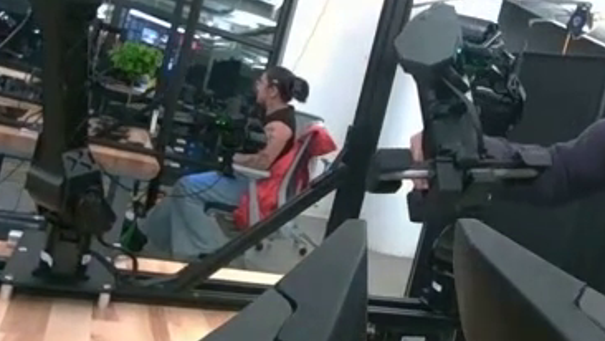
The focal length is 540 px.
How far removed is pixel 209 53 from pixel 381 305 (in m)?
3.06

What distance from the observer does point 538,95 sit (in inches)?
88.80

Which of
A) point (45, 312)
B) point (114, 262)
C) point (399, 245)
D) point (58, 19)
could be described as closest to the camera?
point (58, 19)

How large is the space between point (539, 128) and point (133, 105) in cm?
183.6

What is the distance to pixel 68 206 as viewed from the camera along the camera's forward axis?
66.4cm

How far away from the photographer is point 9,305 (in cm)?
65.0

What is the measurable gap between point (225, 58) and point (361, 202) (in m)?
3.04

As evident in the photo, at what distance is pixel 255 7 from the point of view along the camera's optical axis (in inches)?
143.54

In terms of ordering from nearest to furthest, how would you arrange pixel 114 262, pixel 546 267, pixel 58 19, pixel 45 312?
1. pixel 546 267
2. pixel 58 19
3. pixel 45 312
4. pixel 114 262

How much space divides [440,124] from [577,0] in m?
3.41

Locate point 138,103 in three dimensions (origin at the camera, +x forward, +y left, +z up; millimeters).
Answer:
(2573, 752, 312)

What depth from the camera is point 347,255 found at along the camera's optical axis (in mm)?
86

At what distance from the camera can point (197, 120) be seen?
223.1cm

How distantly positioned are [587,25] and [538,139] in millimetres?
1702

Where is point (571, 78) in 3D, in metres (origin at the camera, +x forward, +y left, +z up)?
(2.112, -1.120, 0.383)

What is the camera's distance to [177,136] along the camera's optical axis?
2.26 metres

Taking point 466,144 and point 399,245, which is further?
point 399,245

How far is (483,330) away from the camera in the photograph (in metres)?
0.09

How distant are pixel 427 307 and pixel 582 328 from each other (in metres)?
0.87

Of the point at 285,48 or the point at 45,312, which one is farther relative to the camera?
the point at 285,48

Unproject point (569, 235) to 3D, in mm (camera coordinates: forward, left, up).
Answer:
(1988, -1039, -256)

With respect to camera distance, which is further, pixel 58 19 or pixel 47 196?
pixel 47 196

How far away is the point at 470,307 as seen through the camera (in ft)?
0.30
